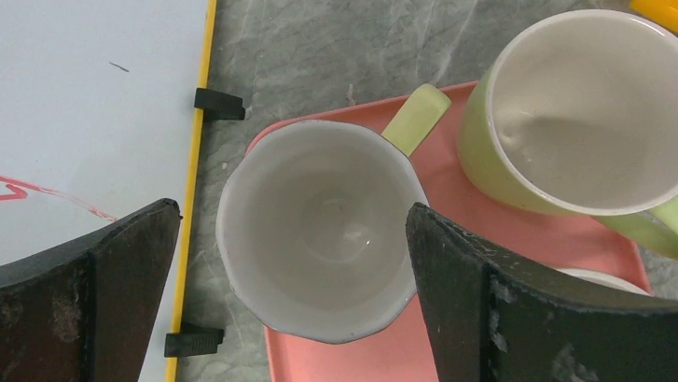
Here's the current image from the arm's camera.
Is the straight-line distance from the robot's fingertips to the pink tray located at (561, 241) at most 40 cm? Yes or no? yes
Considering only the image's vertical axis, to reach the pink tray located at (561, 241), which way does the pale green mug located at (580, 134) need to move? down
Give the sideways direction in the photo in which the pale green mug located at (580, 134) must be moved to align with the gripper. left
